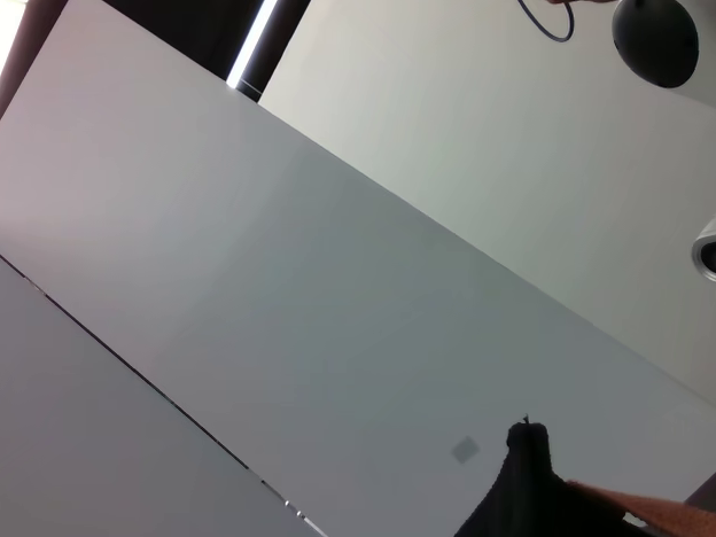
distance camera the spot at (386, 21)
a) 339 centimeters
b) 77 centimeters
c) 711 centimeters
d) 161 centimeters
Answer: d)
distance camera the spot at (378, 480)
a) 83 centimeters
b) 43 centimeters
Answer: a)
distance camera the spot at (78, 345)
a) 91 centimeters
b) 169 centimeters
c) 316 centimeters
d) 591 centimeters
Answer: a)
distance camera the spot at (250, 456)
a) 87 centimeters
b) 128 centimeters
c) 59 centimeters
d) 189 centimeters
Answer: a)
